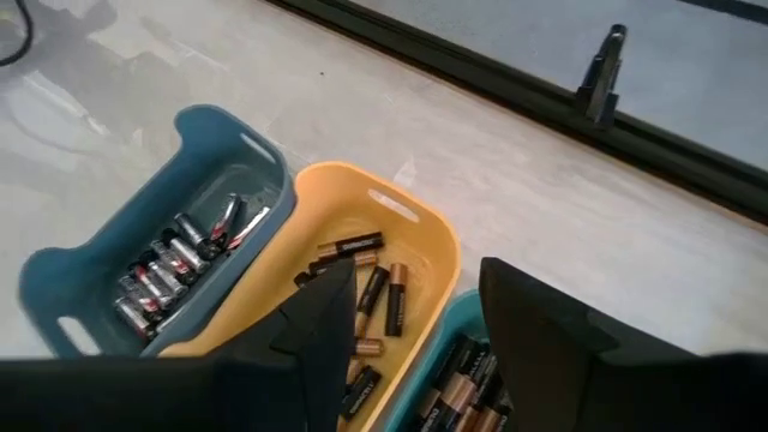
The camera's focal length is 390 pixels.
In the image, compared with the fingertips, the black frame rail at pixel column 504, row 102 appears higher.
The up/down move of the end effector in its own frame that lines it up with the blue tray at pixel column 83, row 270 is 6.6cm down.
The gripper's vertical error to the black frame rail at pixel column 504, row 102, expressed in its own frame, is 3.2cm up.
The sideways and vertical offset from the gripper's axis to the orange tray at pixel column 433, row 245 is 1.8cm to the right and 3.7cm down.
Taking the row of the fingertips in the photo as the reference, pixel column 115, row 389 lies below it.
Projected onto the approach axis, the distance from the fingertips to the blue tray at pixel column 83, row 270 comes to 12.3cm.
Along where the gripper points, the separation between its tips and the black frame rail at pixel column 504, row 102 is 19.5cm.
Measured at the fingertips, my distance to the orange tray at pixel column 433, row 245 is 11.0cm.
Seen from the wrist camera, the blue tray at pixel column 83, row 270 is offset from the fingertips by 20.4cm to the left.
